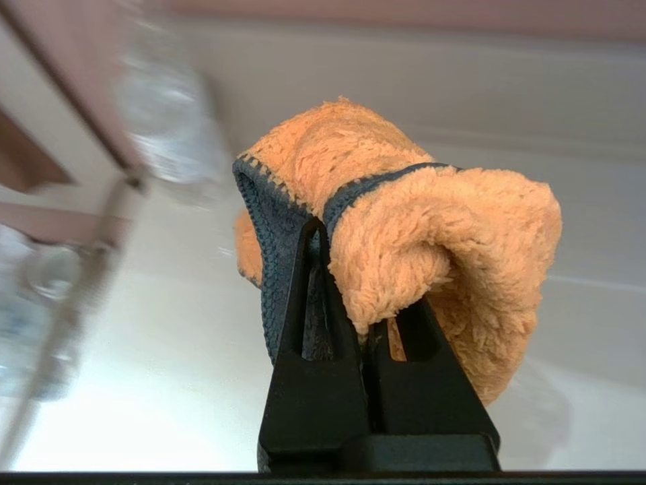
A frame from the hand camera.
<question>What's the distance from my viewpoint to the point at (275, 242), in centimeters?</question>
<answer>The point at (275, 242) sits about 12.7 centimeters away.</answer>
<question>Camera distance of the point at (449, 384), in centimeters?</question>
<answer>Depth: 7.7 centimeters.</answer>
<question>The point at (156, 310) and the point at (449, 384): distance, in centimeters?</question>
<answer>Best guess: 33.0 centimeters.</answer>
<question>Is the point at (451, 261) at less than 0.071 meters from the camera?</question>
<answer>no</answer>
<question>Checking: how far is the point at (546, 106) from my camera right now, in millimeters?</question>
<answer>I'd estimate 325 millimeters.</answer>
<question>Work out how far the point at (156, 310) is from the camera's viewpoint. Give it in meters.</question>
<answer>Somewhere near 0.362 meters.</answer>
